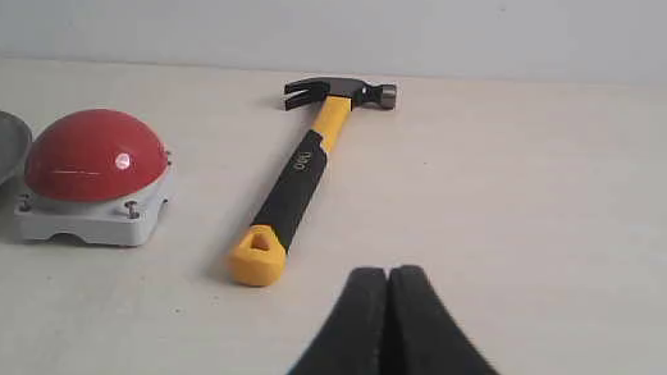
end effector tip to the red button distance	0.31 m.
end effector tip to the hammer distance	0.33 m.
